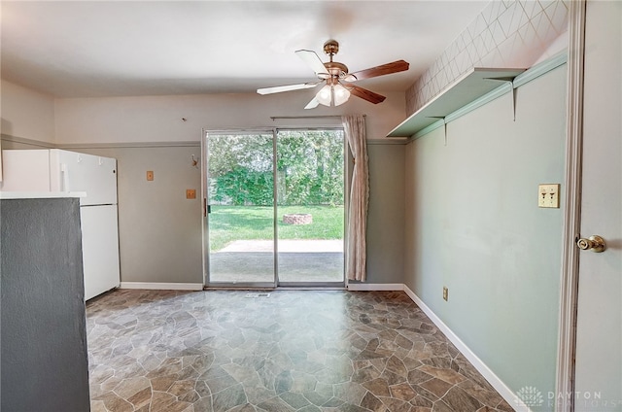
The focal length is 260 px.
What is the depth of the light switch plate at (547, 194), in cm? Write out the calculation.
Opposite edges: (549, 183), (549, 208)
Actual size: about 12.5 cm
Size in pixels = 208 - 183 = 25 px
Distance from the camera = focal length * actual size / size in pixels = 260 * 12.5 / 25 = 130.0 cm
